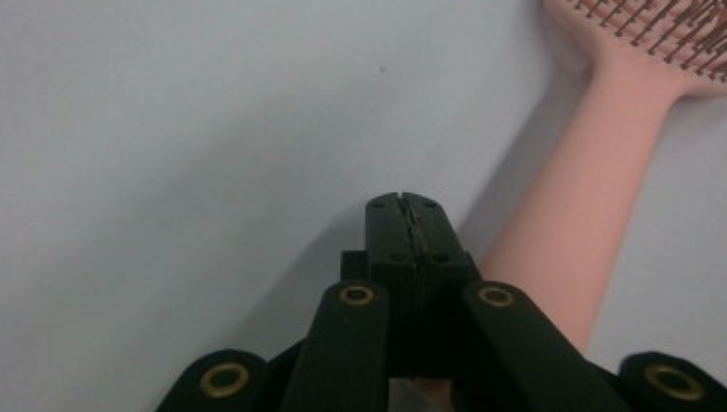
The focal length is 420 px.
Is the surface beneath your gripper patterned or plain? Mostly plain
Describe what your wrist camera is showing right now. Your black gripper, with its jaws closed, is in front of a pink hairbrush lying on a pale grey surface.
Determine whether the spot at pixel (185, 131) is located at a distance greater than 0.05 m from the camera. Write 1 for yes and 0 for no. 1
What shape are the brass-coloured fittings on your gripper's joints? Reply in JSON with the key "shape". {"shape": "ring"}
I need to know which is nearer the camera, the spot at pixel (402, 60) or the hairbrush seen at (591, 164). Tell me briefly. It looks like the hairbrush seen at (591, 164) is nearer.
